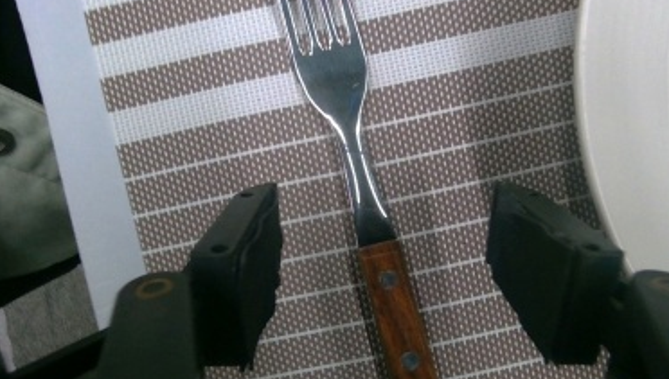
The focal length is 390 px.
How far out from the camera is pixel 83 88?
5.20 inches

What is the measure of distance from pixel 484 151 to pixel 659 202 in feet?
0.162

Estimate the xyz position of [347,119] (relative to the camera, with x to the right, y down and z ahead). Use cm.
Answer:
(0.5, -2.3, 12.8)

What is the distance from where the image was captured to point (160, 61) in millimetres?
131

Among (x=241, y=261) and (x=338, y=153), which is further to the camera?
(x=338, y=153)

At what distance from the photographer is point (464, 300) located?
0.437ft

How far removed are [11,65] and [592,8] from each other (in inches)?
10.08

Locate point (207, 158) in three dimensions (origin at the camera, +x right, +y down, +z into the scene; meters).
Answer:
(-0.042, -0.010, 0.132)

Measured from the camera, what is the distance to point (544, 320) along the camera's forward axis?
74 millimetres

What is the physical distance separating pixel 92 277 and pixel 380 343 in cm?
10.1

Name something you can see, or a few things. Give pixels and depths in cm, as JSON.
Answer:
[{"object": "fork", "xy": [356, 133], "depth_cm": 12.9}, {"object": "placemat", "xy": [193, 88], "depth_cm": 13.1}, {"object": "plate", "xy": [662, 106], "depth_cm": 10.0}]

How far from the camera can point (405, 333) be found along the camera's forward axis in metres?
0.119

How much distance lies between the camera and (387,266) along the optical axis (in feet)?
0.408

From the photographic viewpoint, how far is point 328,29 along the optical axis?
129 mm

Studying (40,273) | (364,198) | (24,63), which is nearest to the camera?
(364,198)

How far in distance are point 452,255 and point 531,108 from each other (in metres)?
0.056

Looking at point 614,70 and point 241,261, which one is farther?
point 614,70

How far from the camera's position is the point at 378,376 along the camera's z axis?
13.6 cm
